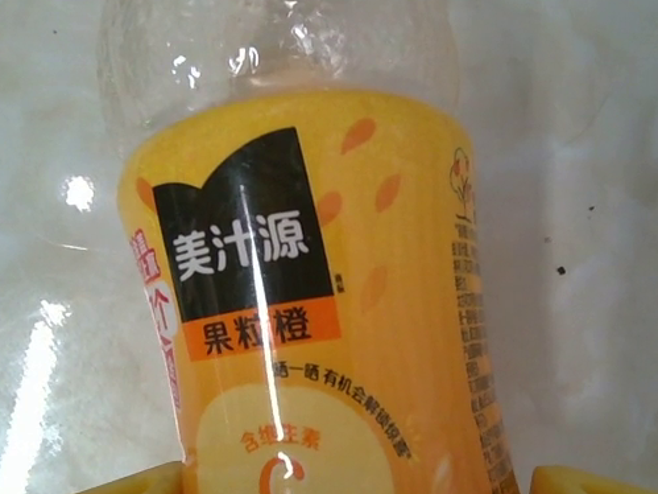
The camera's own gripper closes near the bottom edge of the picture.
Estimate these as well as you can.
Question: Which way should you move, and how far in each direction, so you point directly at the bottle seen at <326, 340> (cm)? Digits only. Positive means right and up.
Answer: [-0.6, 3.9]

